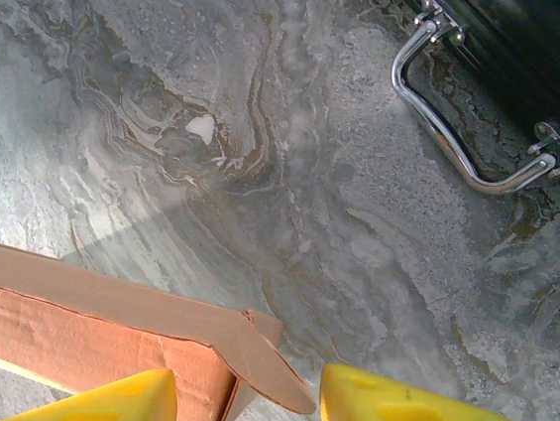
Q1. Robot, is the box at (74, 338) under 3 centimetres from your finger tips?
A1. no

